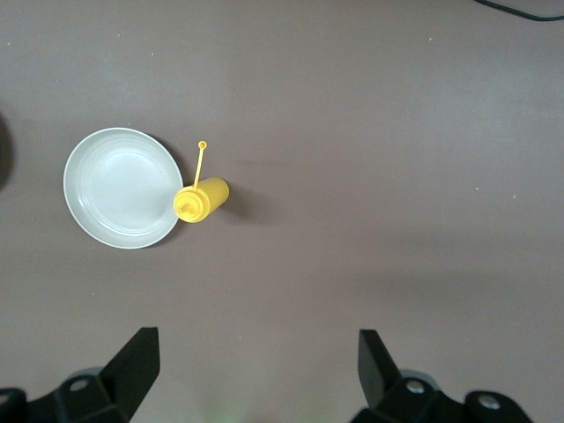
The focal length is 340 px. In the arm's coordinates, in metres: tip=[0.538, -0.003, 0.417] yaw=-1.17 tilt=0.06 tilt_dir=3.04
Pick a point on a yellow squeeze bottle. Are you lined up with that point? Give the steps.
Yellow squeeze bottle: at (196, 200)
Spot straight below the gripper: (282, 207)
Offset right in the picture ≈ -0.102 m
Offset up in the picture ≈ 0.032 m
Picture right, in the arm's axes = (cos(yaw), sin(yaw)) = (cos(-1.17), sin(-1.17)) = (0.390, -0.921)
Picture up, in the arm's axes = (-sin(yaw), cos(yaw)) = (0.921, 0.390)
Move = offset right * picture right + offset up * picture up = -0.102 * (0.390, -0.921) + 0.032 * (0.921, 0.390) = (-0.010, 0.106) m
Target = tip + move = (0.538, -0.003) + (-0.010, 0.106) = (0.528, 0.103) m
Length of the move = sqrt((-0.010)^2 + 0.106^2) = 0.106 m
Lined up (within 0.02 m)? 0.106 >= 0.02, so no
